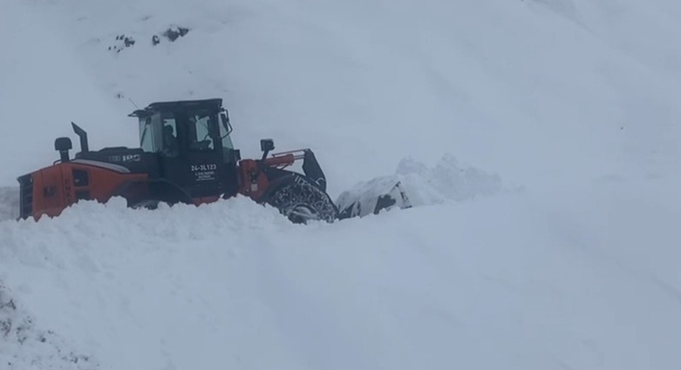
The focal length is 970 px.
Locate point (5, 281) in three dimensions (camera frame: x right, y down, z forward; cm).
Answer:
(-265, 76, 762)

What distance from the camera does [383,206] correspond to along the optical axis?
1238cm

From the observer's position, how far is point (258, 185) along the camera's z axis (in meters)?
12.6

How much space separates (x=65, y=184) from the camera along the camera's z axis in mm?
11255

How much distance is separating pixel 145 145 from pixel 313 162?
2.53 metres

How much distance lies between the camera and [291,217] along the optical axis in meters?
12.1

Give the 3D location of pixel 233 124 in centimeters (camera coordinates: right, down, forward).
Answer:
(-230, -129, 2069)

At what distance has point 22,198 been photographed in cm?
1177

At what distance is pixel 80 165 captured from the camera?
11428mm

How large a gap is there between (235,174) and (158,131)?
1.14 meters

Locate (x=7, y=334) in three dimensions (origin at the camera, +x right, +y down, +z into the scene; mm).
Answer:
(-2381, 1072, 6899)

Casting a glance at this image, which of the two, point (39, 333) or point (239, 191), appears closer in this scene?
point (39, 333)

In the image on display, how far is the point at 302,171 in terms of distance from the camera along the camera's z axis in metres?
15.3

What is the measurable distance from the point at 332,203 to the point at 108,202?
11.1 feet

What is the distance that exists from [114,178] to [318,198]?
2.58m

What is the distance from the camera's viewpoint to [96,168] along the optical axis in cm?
1154

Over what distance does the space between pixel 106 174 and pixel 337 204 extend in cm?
351

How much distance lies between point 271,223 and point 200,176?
2239 mm

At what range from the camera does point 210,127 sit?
12.3 metres
